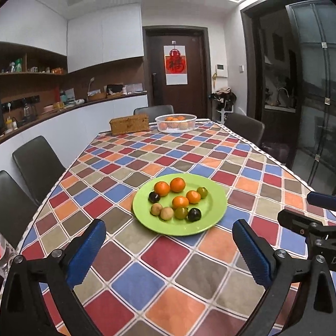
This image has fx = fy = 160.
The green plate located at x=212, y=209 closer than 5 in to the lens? no
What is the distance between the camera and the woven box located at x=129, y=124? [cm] 97.9
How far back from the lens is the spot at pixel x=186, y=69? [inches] 84.5
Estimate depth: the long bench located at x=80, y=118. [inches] 68.6
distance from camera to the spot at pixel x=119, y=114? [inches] 75.0
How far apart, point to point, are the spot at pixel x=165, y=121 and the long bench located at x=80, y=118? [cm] 144.8
